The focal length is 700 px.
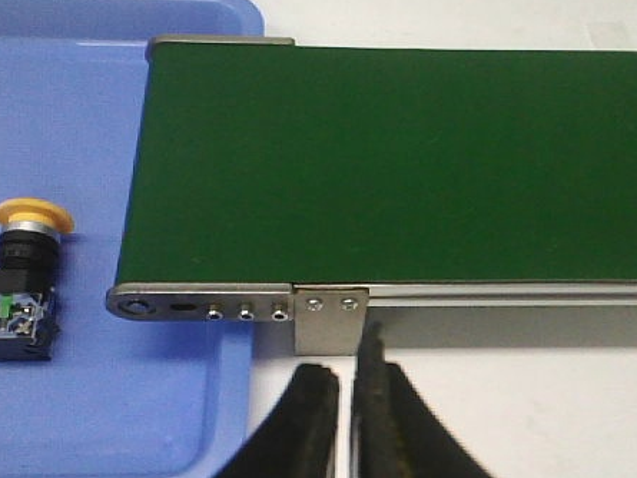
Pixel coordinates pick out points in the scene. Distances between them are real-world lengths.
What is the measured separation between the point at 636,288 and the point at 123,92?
32.5 cm

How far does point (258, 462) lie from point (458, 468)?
2.3cm

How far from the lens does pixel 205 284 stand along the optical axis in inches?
12.09

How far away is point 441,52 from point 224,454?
239 millimetres

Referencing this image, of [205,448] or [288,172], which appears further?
[288,172]

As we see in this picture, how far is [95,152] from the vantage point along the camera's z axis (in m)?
0.431

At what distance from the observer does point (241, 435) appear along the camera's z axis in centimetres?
31.7

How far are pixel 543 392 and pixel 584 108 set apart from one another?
15.0 cm

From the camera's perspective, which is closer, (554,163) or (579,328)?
(554,163)

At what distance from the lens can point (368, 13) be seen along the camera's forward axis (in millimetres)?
506

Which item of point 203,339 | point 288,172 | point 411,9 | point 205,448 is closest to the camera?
point 205,448

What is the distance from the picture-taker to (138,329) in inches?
14.49

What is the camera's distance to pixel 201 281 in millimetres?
308

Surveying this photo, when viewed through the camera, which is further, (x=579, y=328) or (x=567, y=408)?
(x=579, y=328)

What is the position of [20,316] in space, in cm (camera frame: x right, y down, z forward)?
(-14.1, 3.7, 34.2)

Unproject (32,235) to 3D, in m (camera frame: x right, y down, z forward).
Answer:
(-0.144, -0.002, 0.363)

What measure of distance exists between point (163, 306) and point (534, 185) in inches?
7.25

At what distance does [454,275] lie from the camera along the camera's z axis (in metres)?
0.311

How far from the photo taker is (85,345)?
0.363 m

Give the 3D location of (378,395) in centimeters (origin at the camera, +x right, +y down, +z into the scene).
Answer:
(0.9, 2.3, 10.1)

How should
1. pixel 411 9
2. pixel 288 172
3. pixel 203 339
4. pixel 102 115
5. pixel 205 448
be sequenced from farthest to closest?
1. pixel 411 9
2. pixel 102 115
3. pixel 203 339
4. pixel 288 172
5. pixel 205 448

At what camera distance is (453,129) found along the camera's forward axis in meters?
0.358

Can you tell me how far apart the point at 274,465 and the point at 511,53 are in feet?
1.148
